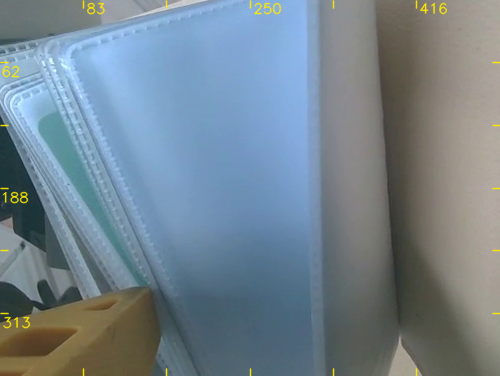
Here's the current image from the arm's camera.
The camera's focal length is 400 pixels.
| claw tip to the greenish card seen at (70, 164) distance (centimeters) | 6.5 |
